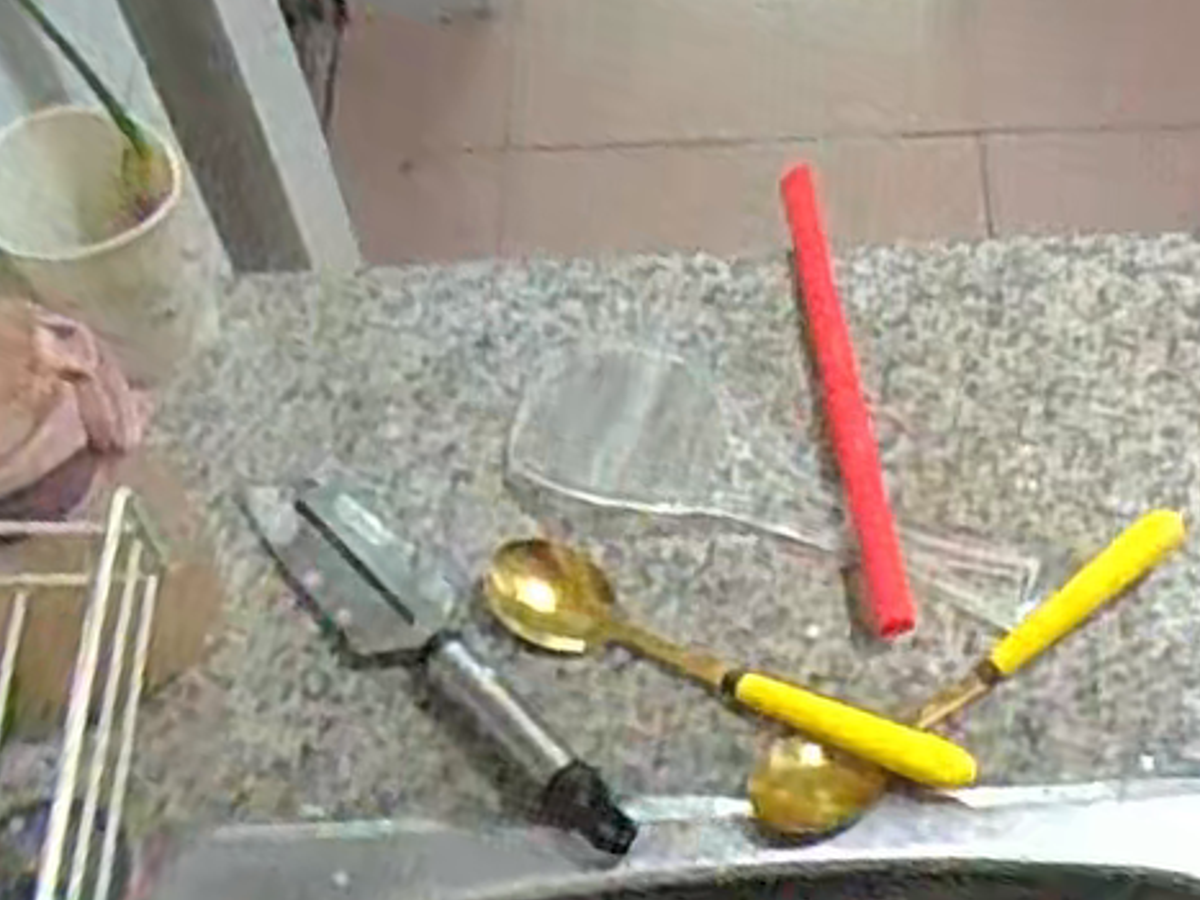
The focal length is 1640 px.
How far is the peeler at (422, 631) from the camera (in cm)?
54.9
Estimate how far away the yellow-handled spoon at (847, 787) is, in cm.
54.8
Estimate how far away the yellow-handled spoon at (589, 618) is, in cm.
54.7
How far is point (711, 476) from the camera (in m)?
0.58
